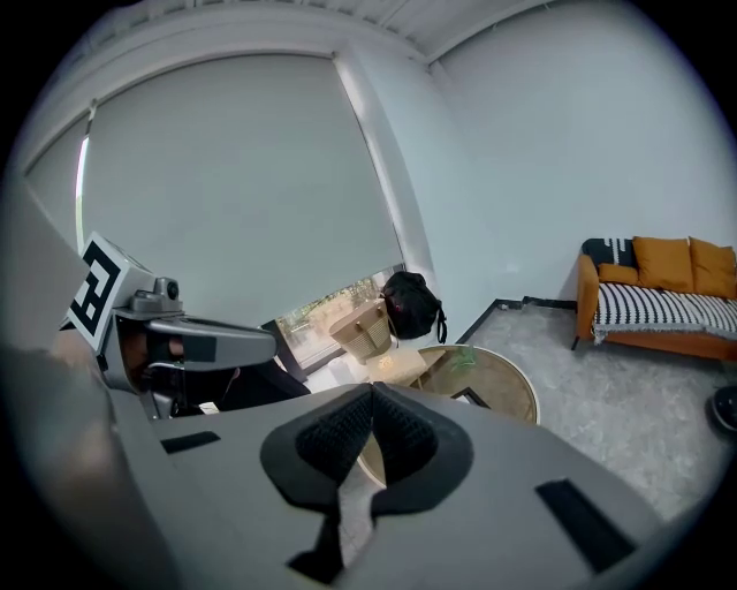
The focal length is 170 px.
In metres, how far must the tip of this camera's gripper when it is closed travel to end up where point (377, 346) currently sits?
0.831

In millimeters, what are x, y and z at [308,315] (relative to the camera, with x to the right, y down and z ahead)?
(-428, 117, 1108)

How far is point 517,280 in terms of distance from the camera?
1484 millimetres

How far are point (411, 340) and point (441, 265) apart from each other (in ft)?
1.688

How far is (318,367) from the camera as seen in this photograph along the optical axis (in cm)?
102.5

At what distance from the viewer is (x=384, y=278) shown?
1.440 metres

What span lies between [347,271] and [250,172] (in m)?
0.739

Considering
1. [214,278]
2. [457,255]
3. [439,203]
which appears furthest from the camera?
[457,255]

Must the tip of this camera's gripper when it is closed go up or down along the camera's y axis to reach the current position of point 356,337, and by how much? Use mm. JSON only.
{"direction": "down", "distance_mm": 146}

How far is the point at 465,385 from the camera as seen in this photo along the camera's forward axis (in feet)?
1.890

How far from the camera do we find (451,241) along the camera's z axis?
1129 millimetres

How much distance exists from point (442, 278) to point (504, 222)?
3.390ft

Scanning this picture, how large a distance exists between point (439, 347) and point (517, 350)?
839 millimetres

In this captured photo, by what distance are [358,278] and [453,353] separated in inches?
25.48

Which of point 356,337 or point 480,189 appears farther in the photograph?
point 480,189

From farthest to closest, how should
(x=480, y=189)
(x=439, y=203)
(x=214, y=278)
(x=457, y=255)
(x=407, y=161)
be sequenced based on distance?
(x=480, y=189), (x=457, y=255), (x=439, y=203), (x=407, y=161), (x=214, y=278)

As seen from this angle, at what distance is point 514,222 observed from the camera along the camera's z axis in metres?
1.303

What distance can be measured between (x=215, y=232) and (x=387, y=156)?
1049 millimetres

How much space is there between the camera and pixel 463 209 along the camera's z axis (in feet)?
3.933

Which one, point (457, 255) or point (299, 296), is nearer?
point (299, 296)

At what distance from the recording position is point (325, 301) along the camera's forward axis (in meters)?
1.179

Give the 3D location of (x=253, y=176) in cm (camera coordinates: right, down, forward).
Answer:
(-59.0, -59.8, 66.6)

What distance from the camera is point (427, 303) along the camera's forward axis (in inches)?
34.65

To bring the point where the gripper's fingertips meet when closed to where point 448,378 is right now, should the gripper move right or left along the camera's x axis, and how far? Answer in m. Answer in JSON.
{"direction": "right", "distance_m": 0.301}

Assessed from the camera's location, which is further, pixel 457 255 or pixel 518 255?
pixel 518 255

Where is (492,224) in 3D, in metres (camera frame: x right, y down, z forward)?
(1.181, -0.728, 1.467)

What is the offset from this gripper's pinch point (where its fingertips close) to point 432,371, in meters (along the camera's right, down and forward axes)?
(0.251, 0.253, 0.563)
